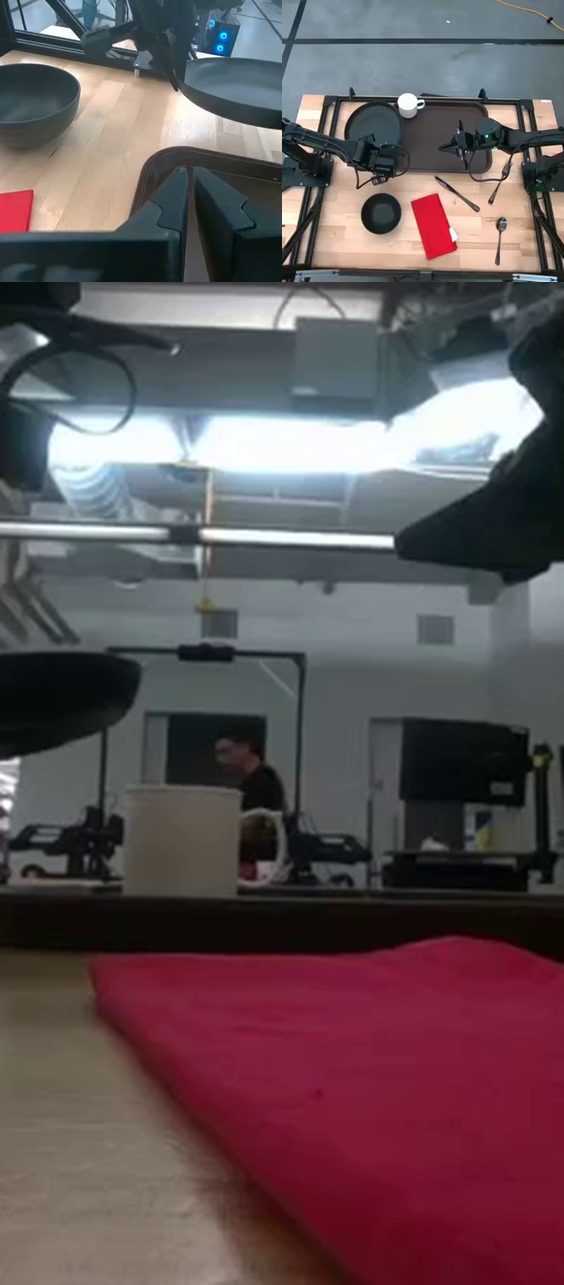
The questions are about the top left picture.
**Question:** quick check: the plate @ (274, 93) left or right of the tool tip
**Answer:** right

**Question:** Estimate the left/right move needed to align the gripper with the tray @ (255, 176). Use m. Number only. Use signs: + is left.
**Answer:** -0.12

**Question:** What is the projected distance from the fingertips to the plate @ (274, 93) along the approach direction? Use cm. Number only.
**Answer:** 28

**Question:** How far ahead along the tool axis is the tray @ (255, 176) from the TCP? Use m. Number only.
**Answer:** 0.24

